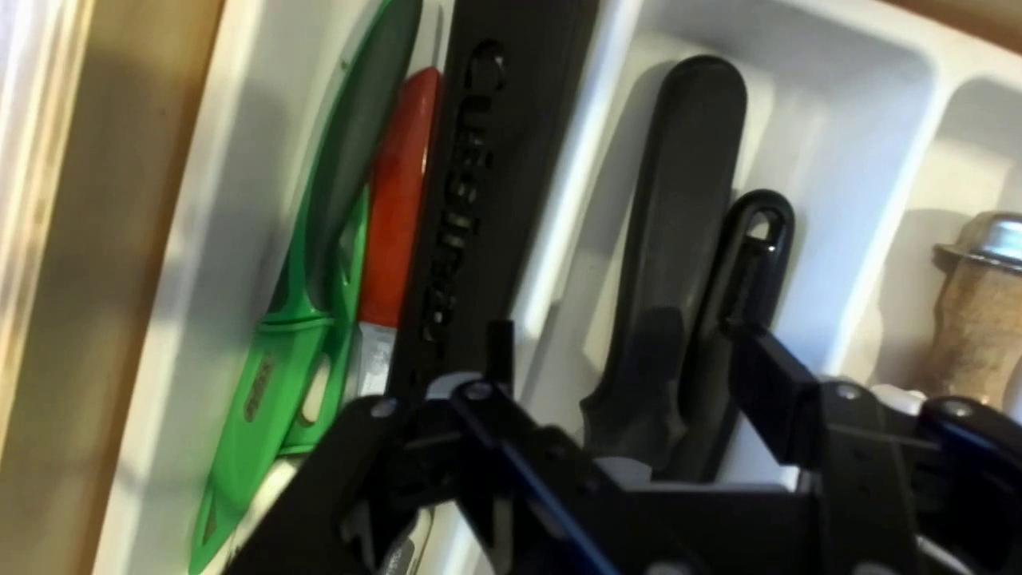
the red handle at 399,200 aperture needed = 1.7 cm
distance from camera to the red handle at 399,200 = 19.5 cm
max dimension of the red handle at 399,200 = 8.3 cm
